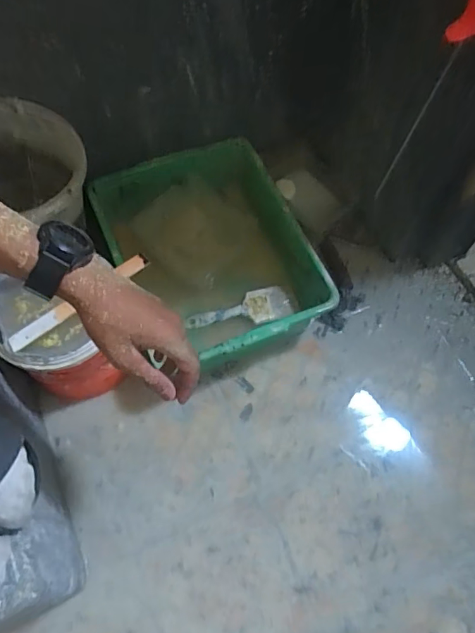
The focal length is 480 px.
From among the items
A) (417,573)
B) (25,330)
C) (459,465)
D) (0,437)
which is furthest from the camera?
(459,465)

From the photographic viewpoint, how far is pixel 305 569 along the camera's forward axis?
27.55 inches

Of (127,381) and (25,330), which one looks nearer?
(25,330)

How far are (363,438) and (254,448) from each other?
179 mm

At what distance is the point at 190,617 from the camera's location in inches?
26.41

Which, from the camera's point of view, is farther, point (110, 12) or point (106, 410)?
point (106, 410)

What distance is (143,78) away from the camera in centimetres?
78.4

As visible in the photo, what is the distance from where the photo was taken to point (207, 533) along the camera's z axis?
2.366 ft

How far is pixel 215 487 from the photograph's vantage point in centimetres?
75.0

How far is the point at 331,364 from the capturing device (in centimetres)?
85.2

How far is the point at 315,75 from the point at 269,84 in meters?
0.090

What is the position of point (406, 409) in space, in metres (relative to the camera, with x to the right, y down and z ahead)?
(0.286, 0.158, 0.820)

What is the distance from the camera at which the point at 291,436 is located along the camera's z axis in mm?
787

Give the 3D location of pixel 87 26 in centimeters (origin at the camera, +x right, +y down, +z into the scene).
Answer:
(-21.2, -41.0, 68.2)

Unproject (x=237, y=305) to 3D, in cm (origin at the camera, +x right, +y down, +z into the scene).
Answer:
(0.0, -1.9, 85.1)

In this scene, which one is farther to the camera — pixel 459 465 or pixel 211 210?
pixel 211 210

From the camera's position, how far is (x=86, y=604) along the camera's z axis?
26.37 inches

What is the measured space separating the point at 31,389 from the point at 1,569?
0.330m

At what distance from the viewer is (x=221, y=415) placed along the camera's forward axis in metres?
0.793

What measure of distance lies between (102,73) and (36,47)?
103 millimetres

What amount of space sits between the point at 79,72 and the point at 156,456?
1.998 feet

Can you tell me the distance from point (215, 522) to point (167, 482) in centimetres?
9.5

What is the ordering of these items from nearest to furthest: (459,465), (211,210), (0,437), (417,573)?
(0,437), (417,573), (459,465), (211,210)
